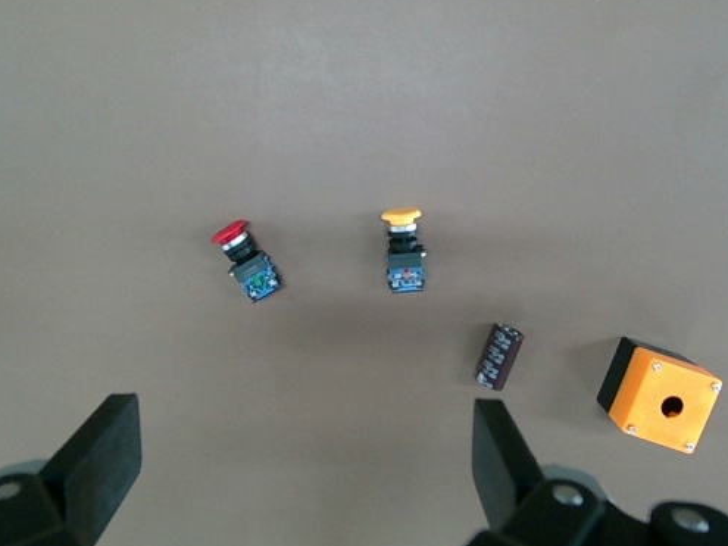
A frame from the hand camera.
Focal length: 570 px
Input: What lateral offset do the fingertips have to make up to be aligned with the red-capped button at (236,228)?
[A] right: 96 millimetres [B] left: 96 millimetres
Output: B
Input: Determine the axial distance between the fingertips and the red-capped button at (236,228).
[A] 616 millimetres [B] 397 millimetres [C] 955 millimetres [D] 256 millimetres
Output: B
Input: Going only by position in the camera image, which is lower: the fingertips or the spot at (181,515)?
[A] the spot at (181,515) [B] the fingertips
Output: A
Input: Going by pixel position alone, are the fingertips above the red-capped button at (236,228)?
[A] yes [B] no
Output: B
